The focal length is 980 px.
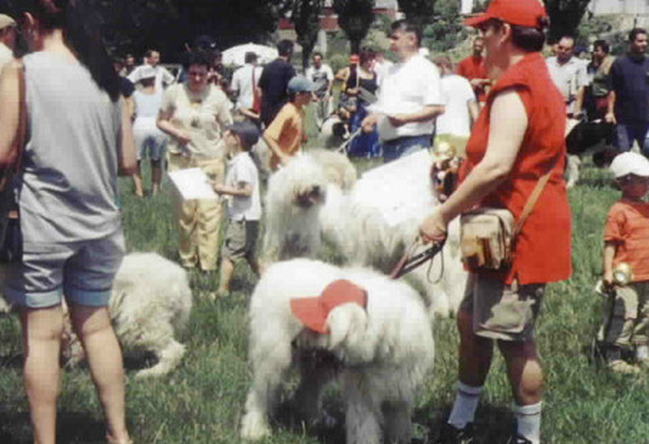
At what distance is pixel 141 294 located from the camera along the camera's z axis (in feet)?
19.8

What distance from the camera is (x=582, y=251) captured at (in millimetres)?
8980

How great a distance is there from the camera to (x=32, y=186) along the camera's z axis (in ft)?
12.9

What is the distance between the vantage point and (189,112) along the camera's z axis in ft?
30.7

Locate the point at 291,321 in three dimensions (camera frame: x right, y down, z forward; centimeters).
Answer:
(-15, 44, 436)

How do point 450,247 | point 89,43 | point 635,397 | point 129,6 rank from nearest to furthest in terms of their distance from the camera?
point 89,43, point 635,397, point 450,247, point 129,6

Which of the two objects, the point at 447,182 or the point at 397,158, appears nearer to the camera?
the point at 447,182

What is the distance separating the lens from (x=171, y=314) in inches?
243

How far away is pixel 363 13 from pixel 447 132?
2975 centimetres

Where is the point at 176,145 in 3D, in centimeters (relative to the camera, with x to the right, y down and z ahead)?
(-143, -74, 949)

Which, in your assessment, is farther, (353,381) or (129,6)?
(129,6)

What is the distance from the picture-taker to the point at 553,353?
6.19 meters

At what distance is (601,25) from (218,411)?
39.1 m

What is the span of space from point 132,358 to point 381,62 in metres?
12.4

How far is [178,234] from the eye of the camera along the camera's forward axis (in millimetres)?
9789

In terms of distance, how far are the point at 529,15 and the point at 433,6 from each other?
34.0 metres

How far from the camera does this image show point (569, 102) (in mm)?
13766

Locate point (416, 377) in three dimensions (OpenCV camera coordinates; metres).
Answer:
(0.41, 0.69, 4.35)

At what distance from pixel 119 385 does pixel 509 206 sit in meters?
1.86

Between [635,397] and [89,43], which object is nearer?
[89,43]

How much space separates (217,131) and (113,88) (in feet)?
17.4

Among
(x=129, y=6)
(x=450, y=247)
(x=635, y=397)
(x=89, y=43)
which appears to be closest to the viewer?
(x=89, y=43)

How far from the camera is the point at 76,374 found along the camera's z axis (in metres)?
5.92
